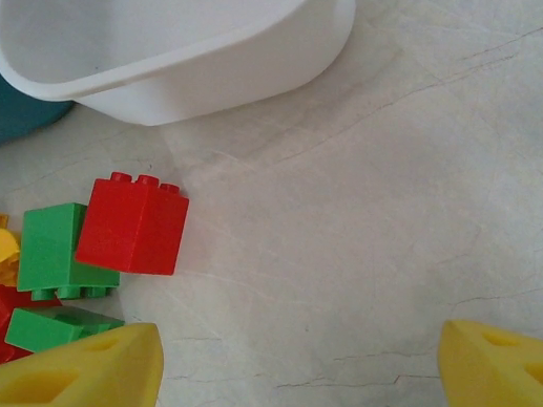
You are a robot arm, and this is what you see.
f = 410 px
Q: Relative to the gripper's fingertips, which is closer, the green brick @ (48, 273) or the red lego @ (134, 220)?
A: red lego
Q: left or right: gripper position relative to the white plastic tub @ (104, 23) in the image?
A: right
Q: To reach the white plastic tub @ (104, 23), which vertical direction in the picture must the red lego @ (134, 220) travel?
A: up
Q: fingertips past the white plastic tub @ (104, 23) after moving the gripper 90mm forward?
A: no
